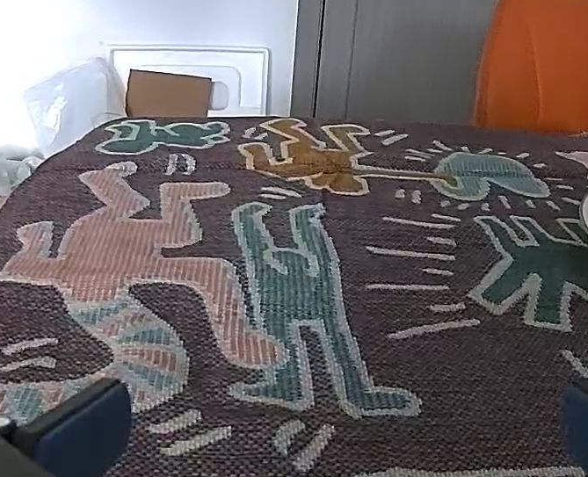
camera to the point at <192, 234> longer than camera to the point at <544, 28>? No.
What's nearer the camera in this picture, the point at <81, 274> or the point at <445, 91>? The point at <81, 274>.
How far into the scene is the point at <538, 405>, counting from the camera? About 33 cm.
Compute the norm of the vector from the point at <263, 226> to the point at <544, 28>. About 67 cm.
